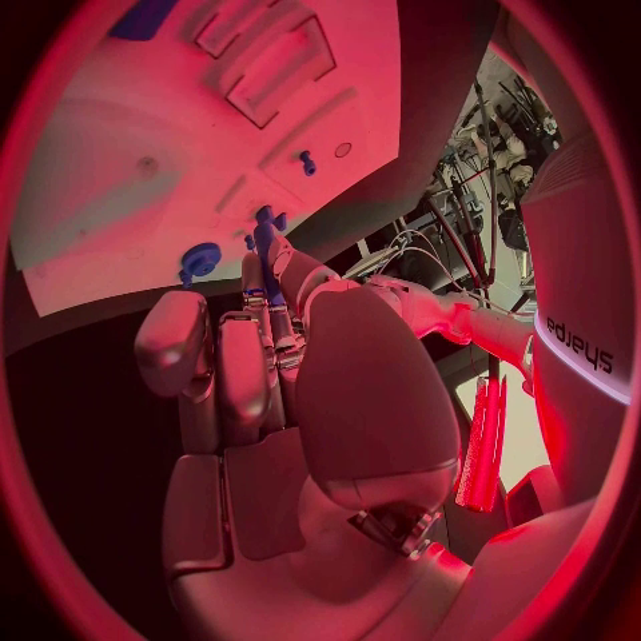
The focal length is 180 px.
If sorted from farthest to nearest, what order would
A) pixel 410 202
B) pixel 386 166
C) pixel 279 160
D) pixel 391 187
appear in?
pixel 410 202
pixel 391 187
pixel 386 166
pixel 279 160

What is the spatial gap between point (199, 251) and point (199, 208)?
68mm

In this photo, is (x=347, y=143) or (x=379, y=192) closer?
(x=347, y=143)

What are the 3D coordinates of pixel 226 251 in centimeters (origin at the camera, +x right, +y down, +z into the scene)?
(-15.1, -9.2, 27.7)

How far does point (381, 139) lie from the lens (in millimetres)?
187

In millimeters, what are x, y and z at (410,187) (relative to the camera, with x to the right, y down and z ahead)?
(245, -270, 378)

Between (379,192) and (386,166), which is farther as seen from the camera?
(379,192)

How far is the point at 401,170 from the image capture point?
0.934ft

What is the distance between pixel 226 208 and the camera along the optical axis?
0.180m

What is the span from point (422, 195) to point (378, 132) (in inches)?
18.52

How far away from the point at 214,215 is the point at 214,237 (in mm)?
43

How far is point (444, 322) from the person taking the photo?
1.240ft

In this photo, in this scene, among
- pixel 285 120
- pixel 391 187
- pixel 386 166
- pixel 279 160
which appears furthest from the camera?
pixel 391 187

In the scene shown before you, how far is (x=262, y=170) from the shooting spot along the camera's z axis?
0.162m

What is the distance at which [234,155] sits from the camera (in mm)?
128

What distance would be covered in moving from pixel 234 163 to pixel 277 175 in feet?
0.178

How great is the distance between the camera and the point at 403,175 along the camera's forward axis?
30.9 cm

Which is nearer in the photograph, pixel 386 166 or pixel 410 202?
pixel 386 166

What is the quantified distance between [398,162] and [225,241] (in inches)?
12.44

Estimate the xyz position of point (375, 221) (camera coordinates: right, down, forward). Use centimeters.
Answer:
(19.4, -25.2, 52.6)

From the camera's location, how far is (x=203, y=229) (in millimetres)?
193

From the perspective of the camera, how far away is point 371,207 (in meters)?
0.412

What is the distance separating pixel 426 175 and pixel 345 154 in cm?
30.6
